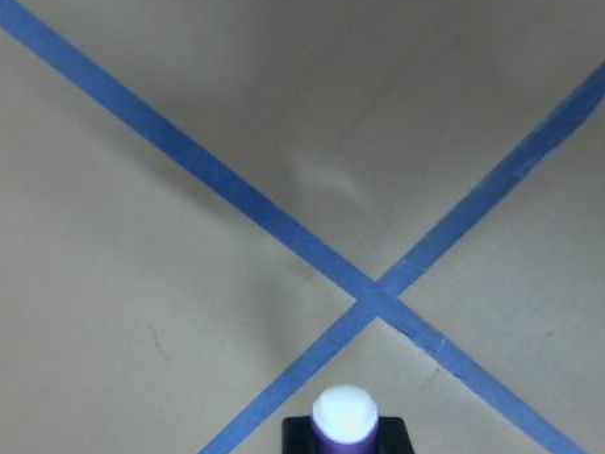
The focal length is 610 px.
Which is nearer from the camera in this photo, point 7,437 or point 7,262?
point 7,262

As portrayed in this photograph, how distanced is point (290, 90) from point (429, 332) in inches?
4.10

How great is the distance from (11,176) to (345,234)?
0.120m

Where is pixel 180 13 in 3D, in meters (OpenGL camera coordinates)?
(-0.038, 0.067, -0.192)

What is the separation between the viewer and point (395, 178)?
0.209m

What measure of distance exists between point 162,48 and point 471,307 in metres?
0.142

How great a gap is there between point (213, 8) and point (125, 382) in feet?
0.489

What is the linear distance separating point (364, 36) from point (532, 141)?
2.56 inches

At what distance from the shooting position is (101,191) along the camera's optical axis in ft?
0.708

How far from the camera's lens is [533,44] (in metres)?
0.191

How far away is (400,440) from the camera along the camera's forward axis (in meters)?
0.141

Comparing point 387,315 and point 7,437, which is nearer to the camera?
point 387,315

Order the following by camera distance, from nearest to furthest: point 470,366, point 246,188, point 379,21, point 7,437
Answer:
point 379,21 < point 246,188 < point 470,366 < point 7,437

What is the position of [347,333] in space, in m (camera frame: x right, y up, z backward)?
(0.017, -0.041, -0.233)

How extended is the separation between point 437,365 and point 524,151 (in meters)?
0.088

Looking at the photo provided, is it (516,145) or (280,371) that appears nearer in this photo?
(516,145)

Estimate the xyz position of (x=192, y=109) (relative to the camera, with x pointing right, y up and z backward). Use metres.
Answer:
(-0.037, 0.039, -0.203)

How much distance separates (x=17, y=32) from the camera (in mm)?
196

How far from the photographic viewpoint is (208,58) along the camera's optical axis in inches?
7.74

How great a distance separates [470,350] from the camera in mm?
234

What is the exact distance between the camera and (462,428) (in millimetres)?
247

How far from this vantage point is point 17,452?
10.33 inches

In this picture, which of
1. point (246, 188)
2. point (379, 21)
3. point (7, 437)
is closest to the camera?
point (379, 21)
